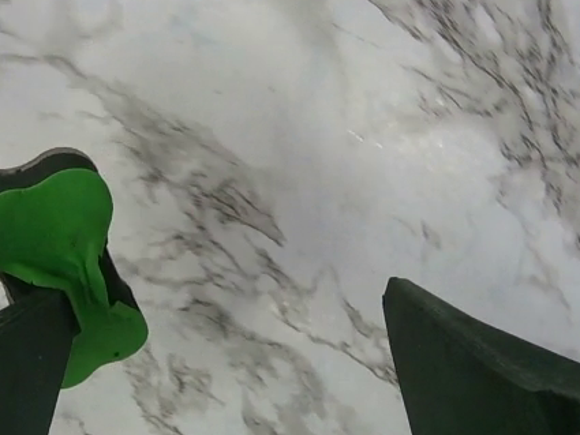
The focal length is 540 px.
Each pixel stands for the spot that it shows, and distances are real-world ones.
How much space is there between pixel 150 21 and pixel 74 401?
0.193m

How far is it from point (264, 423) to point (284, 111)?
15.4 centimetres

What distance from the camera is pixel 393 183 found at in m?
0.244

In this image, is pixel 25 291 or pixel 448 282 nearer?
pixel 25 291

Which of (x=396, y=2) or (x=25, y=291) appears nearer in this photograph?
(x=25, y=291)

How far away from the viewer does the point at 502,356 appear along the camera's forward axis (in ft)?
0.307

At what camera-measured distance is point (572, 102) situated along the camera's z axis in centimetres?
23.5

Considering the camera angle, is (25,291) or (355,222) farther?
(355,222)

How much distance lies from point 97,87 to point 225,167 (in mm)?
69

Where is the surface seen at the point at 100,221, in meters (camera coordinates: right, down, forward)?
(-0.051, 0.001, 0.141)

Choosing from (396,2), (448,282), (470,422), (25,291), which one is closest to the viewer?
(470,422)

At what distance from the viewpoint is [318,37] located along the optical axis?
0.232 m

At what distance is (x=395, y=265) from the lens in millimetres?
251

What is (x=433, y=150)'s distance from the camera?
240mm

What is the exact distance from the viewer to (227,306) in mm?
257

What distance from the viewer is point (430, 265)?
0.250 m

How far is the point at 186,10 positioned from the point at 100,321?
0.145 m

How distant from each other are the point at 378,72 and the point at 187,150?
0.091 m

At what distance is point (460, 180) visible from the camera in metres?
0.243

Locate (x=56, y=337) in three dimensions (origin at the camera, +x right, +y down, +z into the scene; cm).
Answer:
(-6.0, 3.1, 13.2)

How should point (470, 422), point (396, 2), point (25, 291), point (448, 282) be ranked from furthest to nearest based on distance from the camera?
1. point (448, 282)
2. point (396, 2)
3. point (25, 291)
4. point (470, 422)

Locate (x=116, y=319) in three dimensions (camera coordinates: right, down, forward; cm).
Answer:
(-5.1, 3.0, 15.4)
